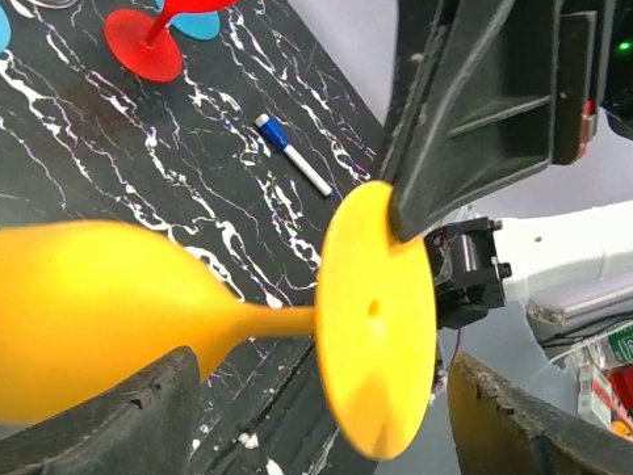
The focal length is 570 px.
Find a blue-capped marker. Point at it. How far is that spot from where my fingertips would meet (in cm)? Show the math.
Where the fingertips would meet: at (320, 356), depth ≈ 14.9 cm
Blue-capped marker: at (268, 126), depth ≈ 57.8 cm
Forward = object depth - fingertip depth = 57.8 - 14.9 = 42.9 cm
Right of the fingertips ≈ -6.0 cm
Down from the fingertips ≈ -18.3 cm
Distance = √(forward² + right² + down²) = √(42.9² + (-6.0)² + (-18.3)²) = 47.0 cm
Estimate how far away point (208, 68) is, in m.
0.56
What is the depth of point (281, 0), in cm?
69.7
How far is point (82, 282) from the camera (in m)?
0.17
